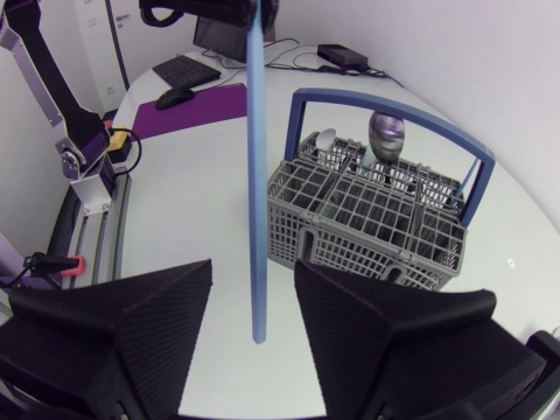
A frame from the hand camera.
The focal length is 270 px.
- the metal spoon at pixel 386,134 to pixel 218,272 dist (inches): 10.5
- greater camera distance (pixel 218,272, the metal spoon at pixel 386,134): pixel 218,272
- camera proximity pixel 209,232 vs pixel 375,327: pixel 375,327
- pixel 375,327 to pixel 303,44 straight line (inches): 58.8
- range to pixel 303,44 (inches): 48.6
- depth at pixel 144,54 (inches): 82.1
